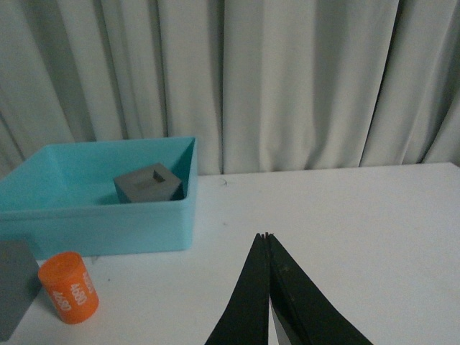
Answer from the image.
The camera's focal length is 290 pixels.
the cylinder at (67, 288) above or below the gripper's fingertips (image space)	Below
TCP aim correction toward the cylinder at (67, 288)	Left: 197 mm, then down: 208 mm
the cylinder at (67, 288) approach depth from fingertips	143 mm
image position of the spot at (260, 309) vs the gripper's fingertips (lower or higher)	Lower
